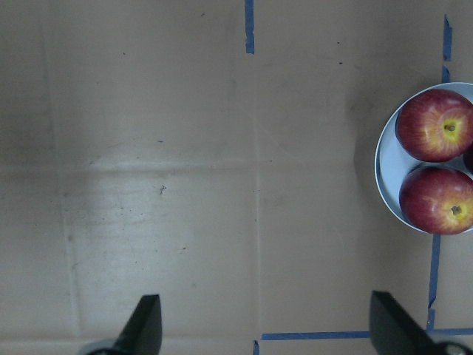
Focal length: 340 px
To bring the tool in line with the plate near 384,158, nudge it right.
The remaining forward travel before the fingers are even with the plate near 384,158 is 10.3in.
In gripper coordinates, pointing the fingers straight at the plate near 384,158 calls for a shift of 6.4in right and 2.2in up.
